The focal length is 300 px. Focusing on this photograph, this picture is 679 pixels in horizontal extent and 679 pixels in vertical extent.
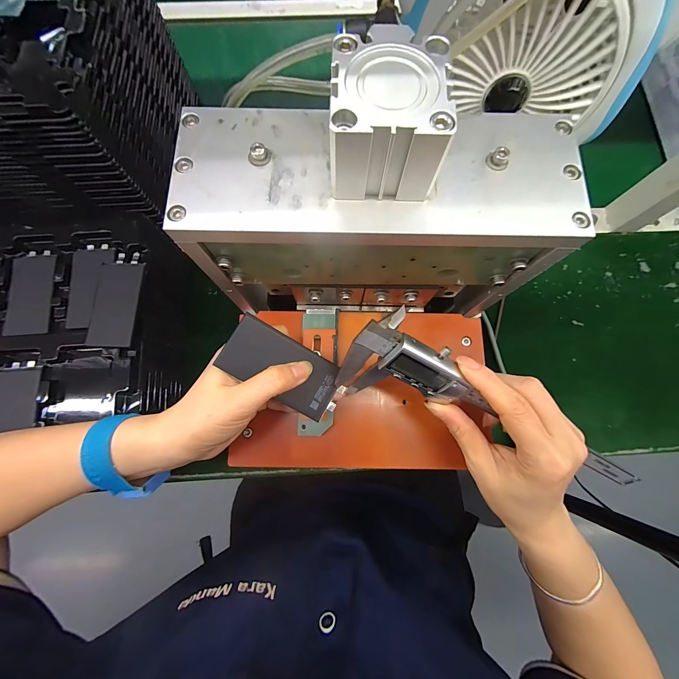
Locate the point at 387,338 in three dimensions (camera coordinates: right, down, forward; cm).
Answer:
(3.0, -0.1, 18.6)

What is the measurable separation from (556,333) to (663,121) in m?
0.396

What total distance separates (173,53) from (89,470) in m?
0.533

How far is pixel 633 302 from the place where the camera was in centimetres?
40.5

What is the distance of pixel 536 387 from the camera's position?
0.190 meters

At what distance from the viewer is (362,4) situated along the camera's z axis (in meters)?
0.520

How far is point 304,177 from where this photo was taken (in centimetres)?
16.3

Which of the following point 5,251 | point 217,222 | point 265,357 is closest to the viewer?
point 217,222

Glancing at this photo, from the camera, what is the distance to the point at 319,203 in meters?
0.159

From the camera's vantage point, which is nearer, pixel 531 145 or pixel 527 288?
pixel 531 145

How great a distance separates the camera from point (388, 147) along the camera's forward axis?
0.421 ft

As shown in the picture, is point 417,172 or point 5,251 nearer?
point 417,172

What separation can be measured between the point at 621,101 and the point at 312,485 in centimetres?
61.0

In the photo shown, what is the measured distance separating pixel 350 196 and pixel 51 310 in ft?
1.089

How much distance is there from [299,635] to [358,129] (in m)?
0.296

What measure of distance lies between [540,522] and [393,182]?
0.772 feet

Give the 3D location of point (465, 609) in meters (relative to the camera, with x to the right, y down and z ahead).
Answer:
(0.157, 0.338, 0.374)

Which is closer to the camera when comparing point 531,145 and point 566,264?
point 531,145

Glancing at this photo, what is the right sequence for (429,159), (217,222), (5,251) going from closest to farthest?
(429,159) < (217,222) < (5,251)

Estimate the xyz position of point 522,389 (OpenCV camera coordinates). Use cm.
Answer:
(11.7, 3.2, 19.1)

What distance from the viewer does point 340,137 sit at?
124 millimetres

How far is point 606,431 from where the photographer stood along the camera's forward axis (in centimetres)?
37.0

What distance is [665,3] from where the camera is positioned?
0.243 metres
